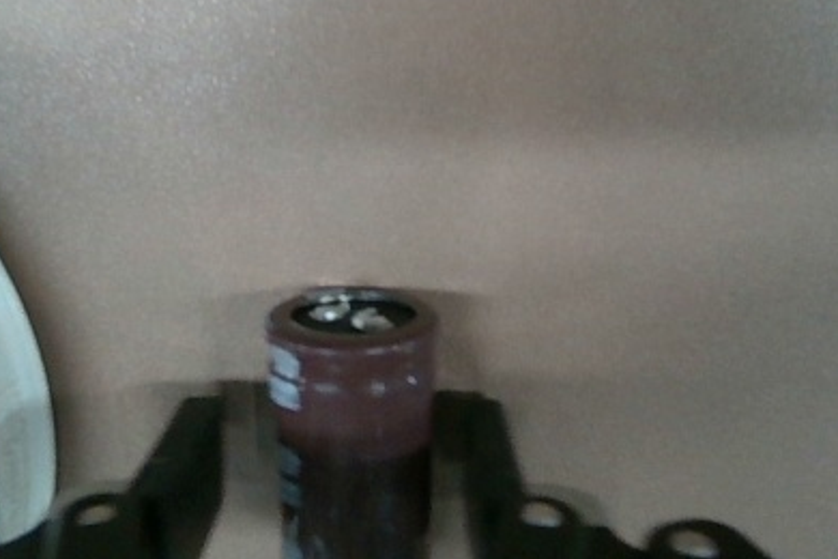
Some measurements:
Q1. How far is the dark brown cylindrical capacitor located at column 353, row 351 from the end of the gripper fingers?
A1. roughly 1.9 inches

